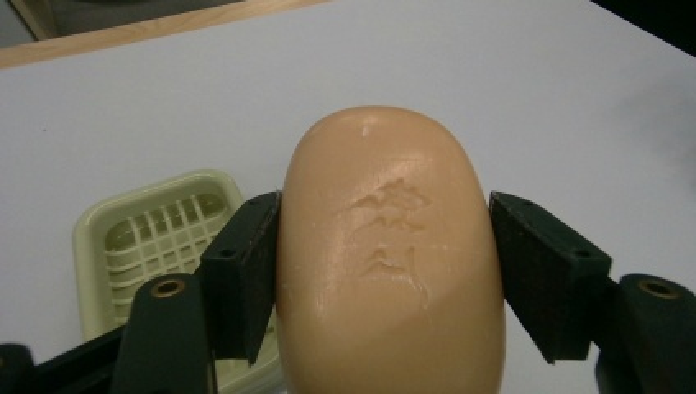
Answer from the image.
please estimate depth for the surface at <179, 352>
5.1 centimetres
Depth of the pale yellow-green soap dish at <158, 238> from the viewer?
20.1 centimetres
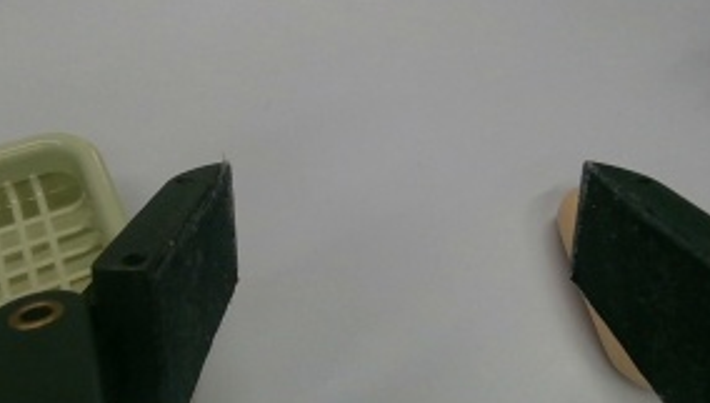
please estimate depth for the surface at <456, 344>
20.9 centimetres
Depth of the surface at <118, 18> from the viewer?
29.8 centimetres
